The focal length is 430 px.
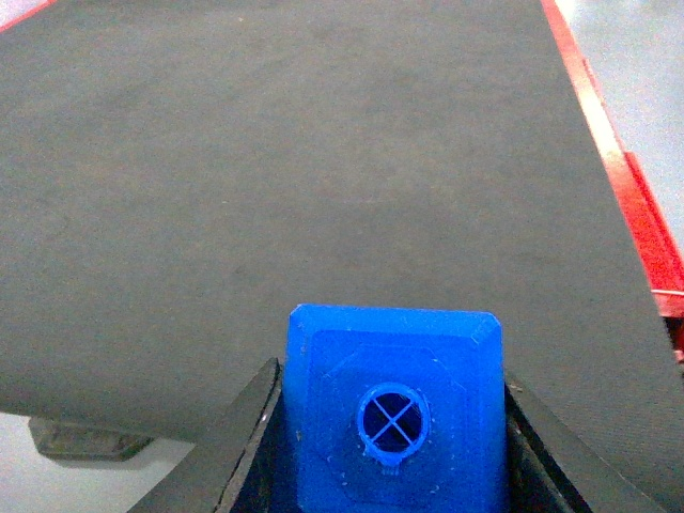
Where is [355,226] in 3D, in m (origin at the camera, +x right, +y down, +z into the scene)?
(0.004, -0.044, 0.473)

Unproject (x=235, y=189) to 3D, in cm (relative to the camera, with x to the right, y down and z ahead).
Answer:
(-14.4, -9.5, 53.6)

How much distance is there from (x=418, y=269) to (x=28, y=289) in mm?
406

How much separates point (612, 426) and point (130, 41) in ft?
3.580

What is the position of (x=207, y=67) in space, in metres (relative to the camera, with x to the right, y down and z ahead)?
(-0.267, -0.370, 0.802)

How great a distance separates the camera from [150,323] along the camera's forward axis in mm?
408

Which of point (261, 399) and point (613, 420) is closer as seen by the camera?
point (261, 399)

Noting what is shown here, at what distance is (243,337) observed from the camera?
0.388 m

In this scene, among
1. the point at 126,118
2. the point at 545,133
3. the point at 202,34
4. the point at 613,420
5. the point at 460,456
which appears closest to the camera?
the point at 460,456

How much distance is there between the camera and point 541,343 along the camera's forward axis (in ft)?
1.171

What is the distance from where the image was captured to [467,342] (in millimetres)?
80

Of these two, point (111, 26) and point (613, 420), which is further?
point (111, 26)

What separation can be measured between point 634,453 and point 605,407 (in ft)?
0.109

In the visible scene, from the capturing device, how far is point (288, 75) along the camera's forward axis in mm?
755

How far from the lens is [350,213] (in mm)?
489

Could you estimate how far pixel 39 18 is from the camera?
1071mm

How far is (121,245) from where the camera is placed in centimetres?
48.5

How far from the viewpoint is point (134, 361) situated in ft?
1.253

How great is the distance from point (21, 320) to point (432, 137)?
51.7 centimetres

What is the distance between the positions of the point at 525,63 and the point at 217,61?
559 mm

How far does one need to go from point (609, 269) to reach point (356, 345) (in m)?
0.403

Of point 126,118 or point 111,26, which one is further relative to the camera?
point 111,26

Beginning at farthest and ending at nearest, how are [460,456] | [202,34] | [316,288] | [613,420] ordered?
1. [202,34]
2. [316,288]
3. [613,420]
4. [460,456]
